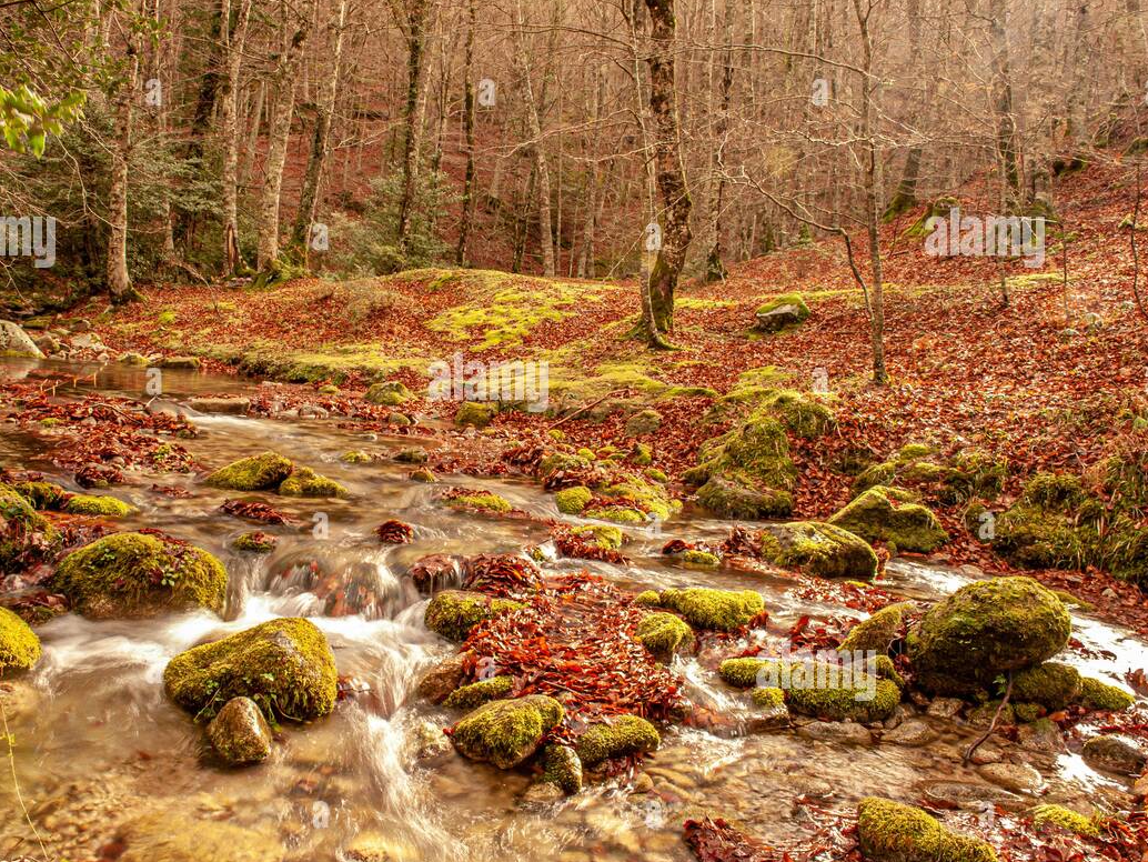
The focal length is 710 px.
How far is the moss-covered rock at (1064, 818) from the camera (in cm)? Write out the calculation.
Endpoints: (1032, 811), (1098, 827)
Actual size ≈ 36.5 cm
Size in pixels = √((1098 - 1032)² + (827 - 811)²) = 68 px
Distance = focal length · actual size / size in pixels = 710 · 36.5 / 68 = 381.1 cm
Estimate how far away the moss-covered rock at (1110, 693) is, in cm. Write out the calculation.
Endpoints: (1080, 687), (1133, 703)
Actual size ≈ 39.0 cm
Size in pixels = √((1133 - 1080)² + (703 - 687)²) = 55 px
Distance = focal length · actual size / size in pixels = 710 · 39.0 / 55 = 503.5 cm
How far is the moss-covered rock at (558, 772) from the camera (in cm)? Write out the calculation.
Endpoints: (564, 744), (564, 795)
Actual size ≈ 30.5 cm
Size in pixels = 795 - 744 = 51 px
Distance = focal length · actual size / size in pixels = 710 · 30.5 / 51 = 424.6 cm
